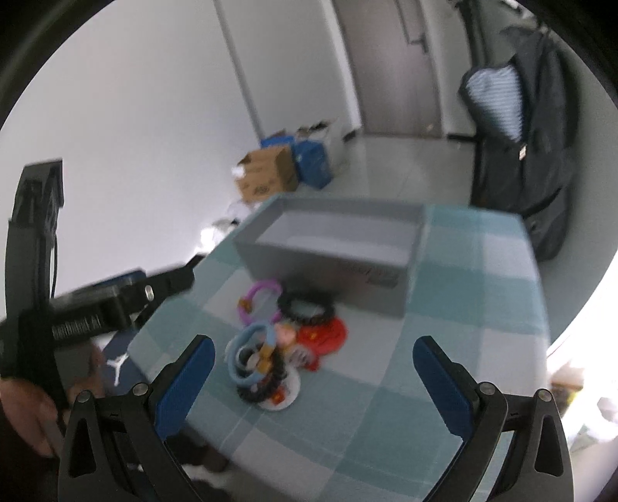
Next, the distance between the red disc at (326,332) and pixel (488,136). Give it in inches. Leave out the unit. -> 14.8
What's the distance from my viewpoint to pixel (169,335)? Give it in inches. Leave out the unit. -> 9.5
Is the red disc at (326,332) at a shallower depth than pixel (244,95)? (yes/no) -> yes
